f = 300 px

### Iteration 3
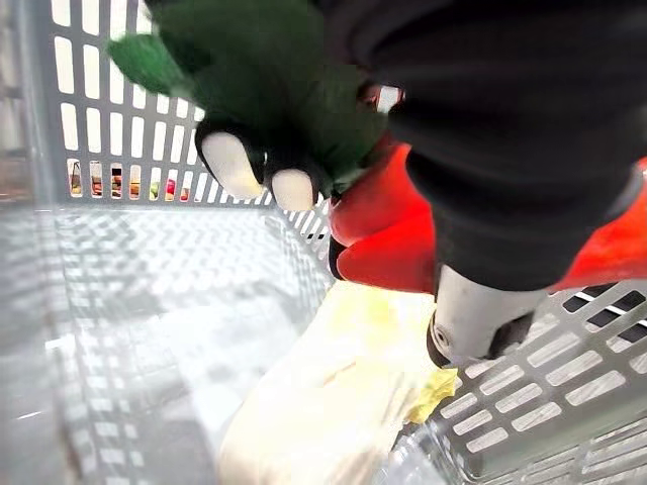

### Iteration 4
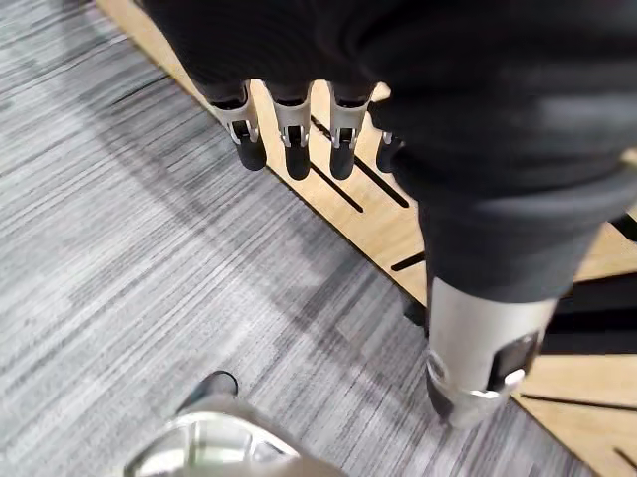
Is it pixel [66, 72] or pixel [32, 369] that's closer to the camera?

Pixel [32, 369] is in front.

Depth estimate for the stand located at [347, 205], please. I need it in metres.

That's 0.585 m.

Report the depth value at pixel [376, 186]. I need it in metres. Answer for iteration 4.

Roughly 0.491 m from the viewpoint.

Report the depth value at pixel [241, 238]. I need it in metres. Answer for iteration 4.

Depth: 0.673 m.

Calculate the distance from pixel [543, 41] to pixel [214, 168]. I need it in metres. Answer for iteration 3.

Close to 0.091 m.

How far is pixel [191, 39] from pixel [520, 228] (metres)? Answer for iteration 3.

I get 0.095 m.

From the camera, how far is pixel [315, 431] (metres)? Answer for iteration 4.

It's 0.585 m away.

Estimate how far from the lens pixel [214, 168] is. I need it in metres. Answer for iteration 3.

Somewhere near 0.101 m.

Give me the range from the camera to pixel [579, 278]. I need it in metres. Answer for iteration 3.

The camera is 0.089 m from pixel [579, 278].

